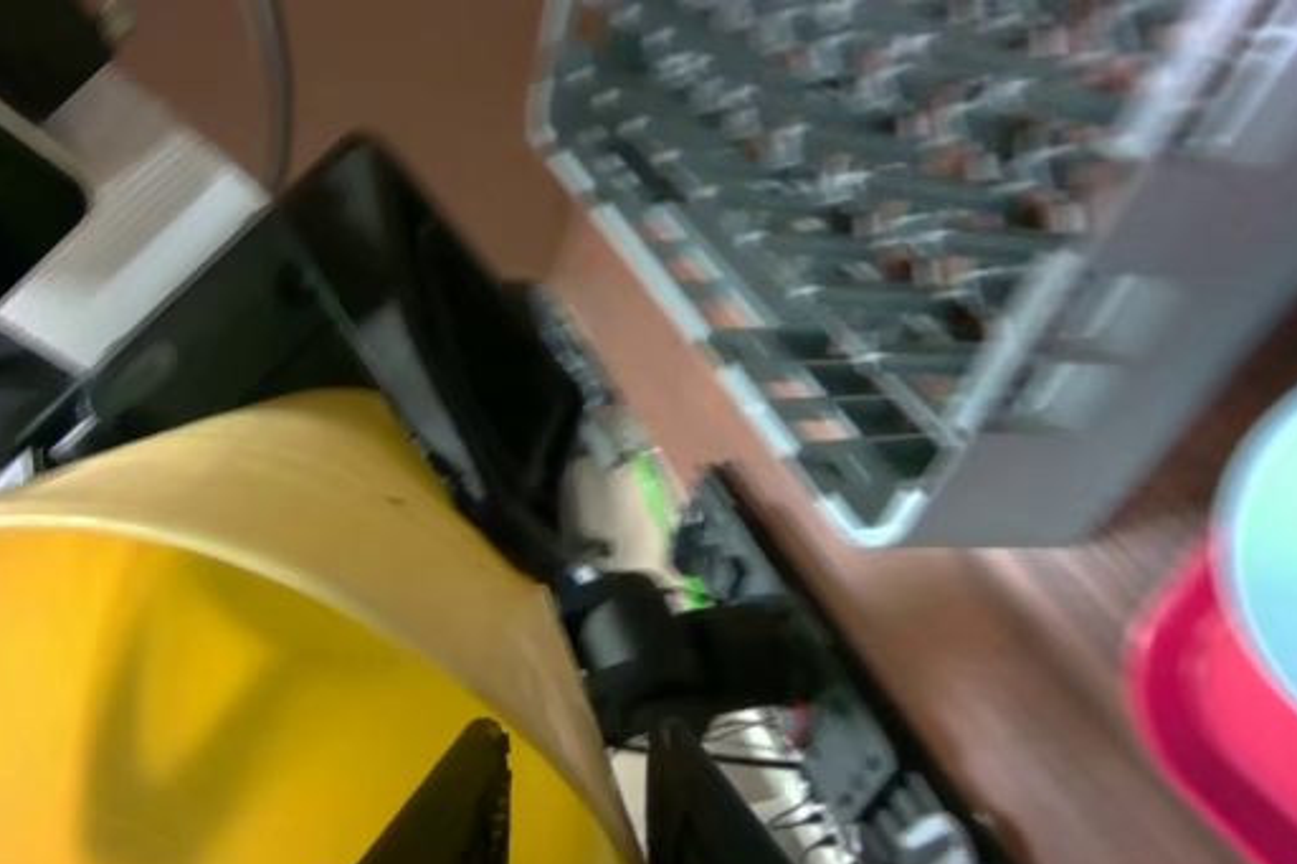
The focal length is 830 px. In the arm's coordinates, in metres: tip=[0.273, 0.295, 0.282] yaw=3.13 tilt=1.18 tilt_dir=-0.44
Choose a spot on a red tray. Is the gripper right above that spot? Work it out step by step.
Red tray: at (1283, 789)
Spot straight below the gripper: right of the picture
Gap right in the picture ≈ -0.066 m
Gap up in the picture ≈ -0.085 m
Picture right, in the arm's axes = (cos(yaw), sin(yaw)) = (cos(3.13), sin(3.13)) = (-1.000, 0.012)
Picture up, in the arm's axes = (-sin(yaw), cos(yaw)) = (-0.012, -1.000)
Move = gap right × picture right + gap up × picture up = -0.066 × (-1.000, 0.012) + (-0.085) × (-0.012, -1.000) = (0.067, 0.084) m
Target = tip + move = (0.273, 0.295) + (0.067, 0.084) = (0.340, 0.379) m
Length of the move = √(0.067² + 0.084²) = 0.107 m
Lined up (within 0.02 m)? 0.107 ≥ 0.02, so no
